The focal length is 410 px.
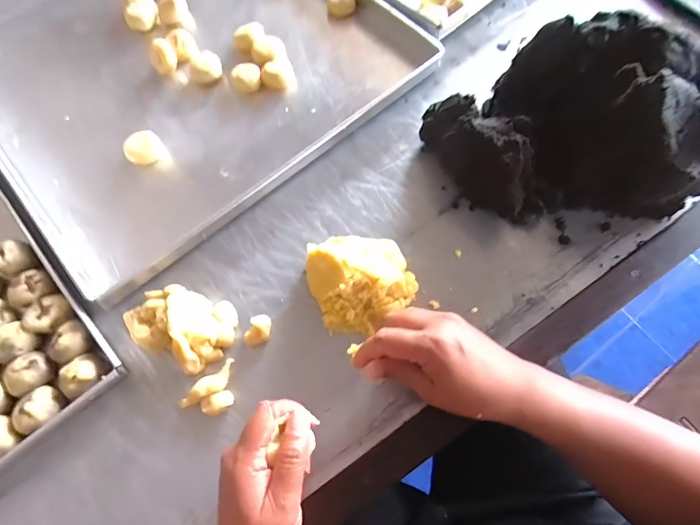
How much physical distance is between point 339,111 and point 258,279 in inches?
9.31

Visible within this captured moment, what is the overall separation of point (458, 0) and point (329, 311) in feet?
1.482

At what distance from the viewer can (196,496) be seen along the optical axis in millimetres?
364

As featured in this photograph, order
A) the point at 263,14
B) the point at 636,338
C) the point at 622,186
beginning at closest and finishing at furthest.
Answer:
the point at 622,186, the point at 263,14, the point at 636,338

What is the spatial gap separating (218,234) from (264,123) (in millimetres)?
158

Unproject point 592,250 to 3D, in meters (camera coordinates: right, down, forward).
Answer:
(0.262, -0.013, 0.438)

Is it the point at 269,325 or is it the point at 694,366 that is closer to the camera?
the point at 269,325

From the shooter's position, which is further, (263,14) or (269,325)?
(263,14)

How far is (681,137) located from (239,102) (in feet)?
1.577

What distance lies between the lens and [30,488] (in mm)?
376

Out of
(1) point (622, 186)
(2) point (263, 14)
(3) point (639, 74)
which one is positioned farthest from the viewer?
(2) point (263, 14)

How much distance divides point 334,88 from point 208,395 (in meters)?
0.397

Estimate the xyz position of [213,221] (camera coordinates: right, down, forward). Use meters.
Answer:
(-0.151, -0.046, 0.465)

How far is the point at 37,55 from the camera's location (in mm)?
598

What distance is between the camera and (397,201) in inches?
18.99

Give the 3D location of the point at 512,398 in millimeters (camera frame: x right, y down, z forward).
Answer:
(132, 110, 328)

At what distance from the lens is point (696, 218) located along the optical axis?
436 mm

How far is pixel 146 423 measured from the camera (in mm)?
393

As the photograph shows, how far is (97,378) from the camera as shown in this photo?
39.0 centimetres

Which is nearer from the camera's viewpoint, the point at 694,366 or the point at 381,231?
the point at 381,231

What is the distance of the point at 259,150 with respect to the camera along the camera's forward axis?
507 mm

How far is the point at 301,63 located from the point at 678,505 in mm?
619

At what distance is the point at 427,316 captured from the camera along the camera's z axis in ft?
1.157
